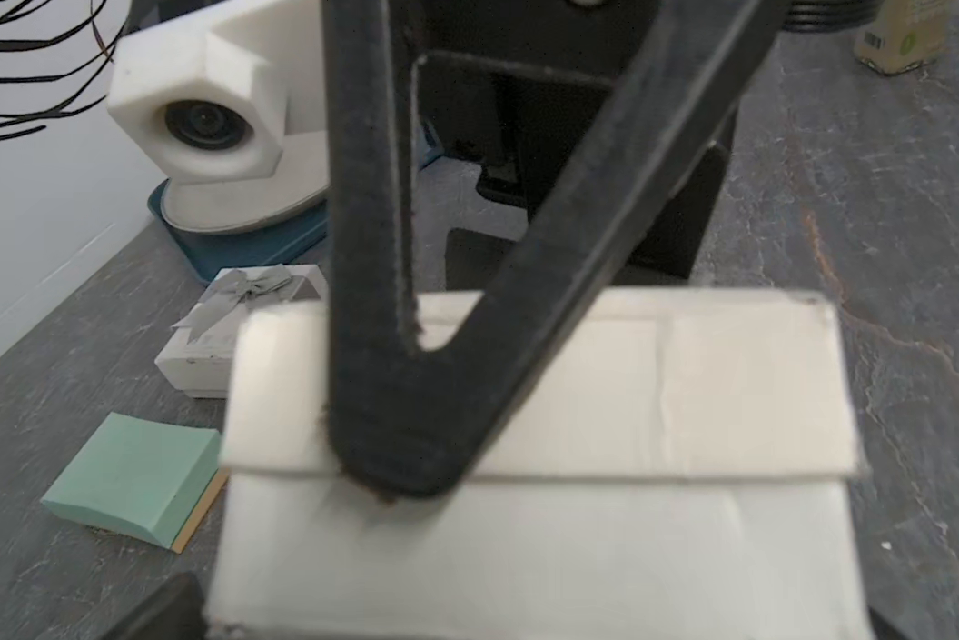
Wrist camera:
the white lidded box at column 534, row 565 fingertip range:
3 cm.
